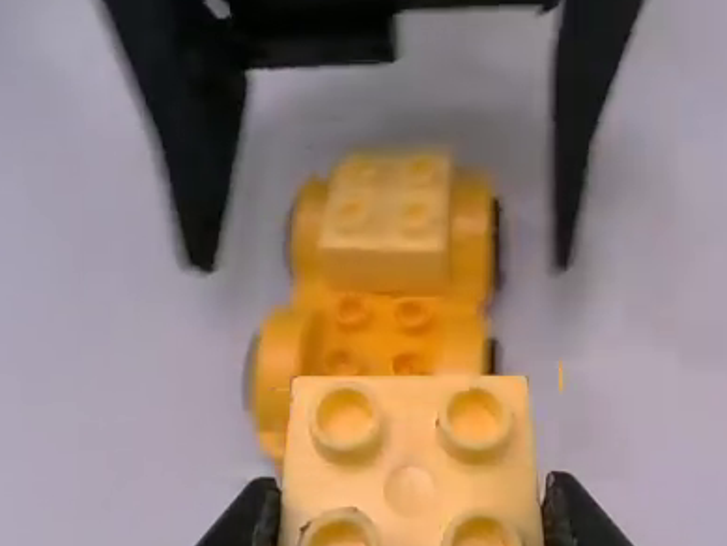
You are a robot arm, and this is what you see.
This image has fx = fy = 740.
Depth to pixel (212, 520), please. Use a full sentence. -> Seen from the camera, pixel (212, 520) lies at a depth of 18.8 cm.
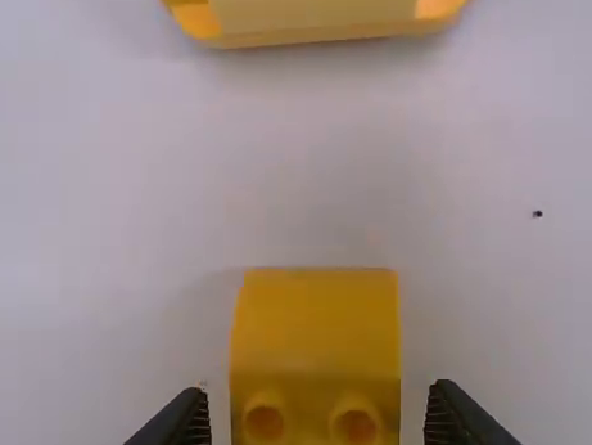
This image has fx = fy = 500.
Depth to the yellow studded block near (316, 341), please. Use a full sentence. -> Seen from the camera, the yellow studded block near (316, 341) lies at a depth of 8.8 cm.
